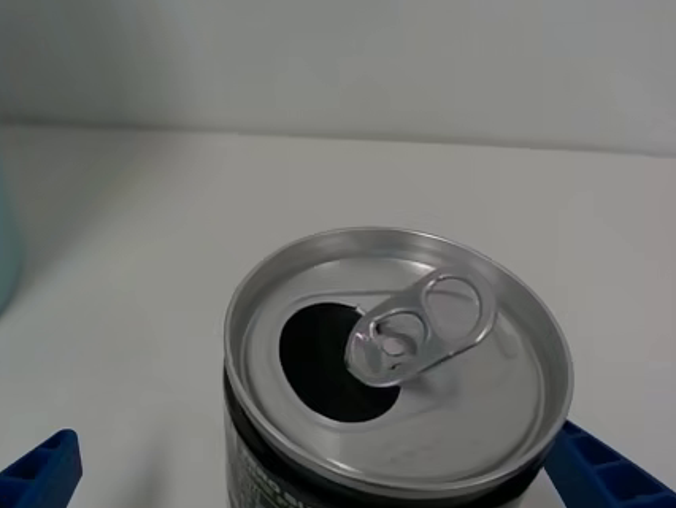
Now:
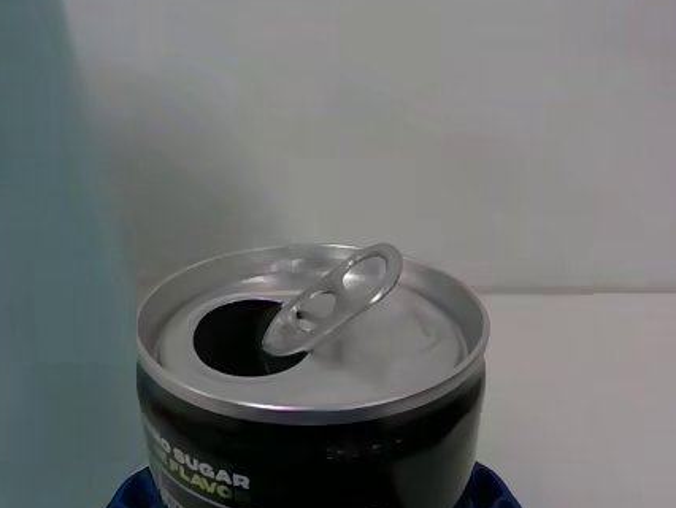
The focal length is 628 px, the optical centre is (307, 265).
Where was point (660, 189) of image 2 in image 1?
[598, 32]
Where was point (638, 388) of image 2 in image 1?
[558, 238]
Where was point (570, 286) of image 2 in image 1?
[492, 139]
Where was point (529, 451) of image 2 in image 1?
hidden
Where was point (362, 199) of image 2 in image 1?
[275, 16]
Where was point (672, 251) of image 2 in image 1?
[598, 106]
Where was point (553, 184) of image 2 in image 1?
[488, 16]
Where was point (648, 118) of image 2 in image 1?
out of view
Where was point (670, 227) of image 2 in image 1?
[601, 78]
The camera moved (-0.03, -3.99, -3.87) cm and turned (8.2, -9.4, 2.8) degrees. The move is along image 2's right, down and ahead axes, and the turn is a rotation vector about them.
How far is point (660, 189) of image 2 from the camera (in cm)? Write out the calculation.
Same point in image 1: (598, 32)
Lens distortion: small
Corrected for the turn = (598, 32) rotated by (-8.2, 9.4, -2.8) degrees = (707, 96)
Parallax in y = 96 - 189 = -93 px
Pixels from centre = 96 - 265 = -169 px
Depth = (focal length · move down - pixels from centre · move ahead) / parallax = (628 · (-3.99) - (-169) · (-3.87)) / (-93) = (-2505.72 - 654.03) / (-93) = -3159.75 / (-93) = 34.0 cm
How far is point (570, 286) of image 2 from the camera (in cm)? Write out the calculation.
Same point in image 1: (492, 139)
Lens distortion: small
Corrected for the turn = (492, 139) rotated by (-8.2, 9.4, -2.8) degrees = (601, 214)
Parallax in y = 214 - 286 = -72 px
Pixels from centre = 214 - 265 = -51 px
Depth = (focal length · move down - pixels from centre · move ahead) / parallax = (628 · (-3.99) - (-51) · (-3.87)) / (-72) = (-2505.72 - 197.37) / (-72) = -2703.09 / (-72) = 37.5 cm
